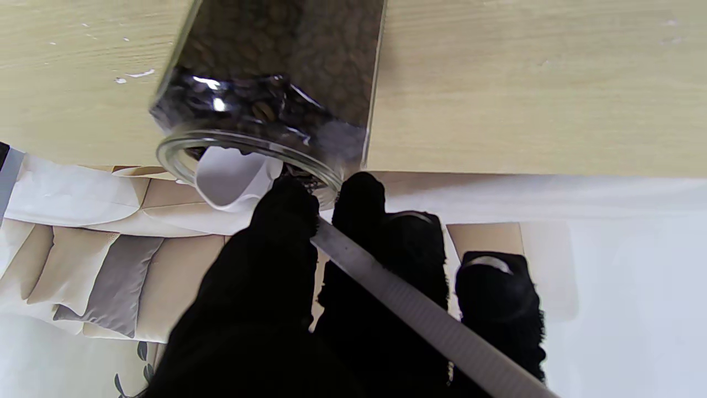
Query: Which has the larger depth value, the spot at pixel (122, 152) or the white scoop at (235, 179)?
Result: the spot at pixel (122, 152)
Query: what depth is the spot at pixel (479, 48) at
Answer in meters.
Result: approx. 0.224m
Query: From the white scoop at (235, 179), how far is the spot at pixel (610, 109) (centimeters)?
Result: approx. 32.5cm
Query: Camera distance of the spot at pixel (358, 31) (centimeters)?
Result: approx. 14.4cm
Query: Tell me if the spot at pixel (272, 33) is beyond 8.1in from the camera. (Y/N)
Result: N
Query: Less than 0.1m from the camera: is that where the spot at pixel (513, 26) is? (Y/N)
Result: N
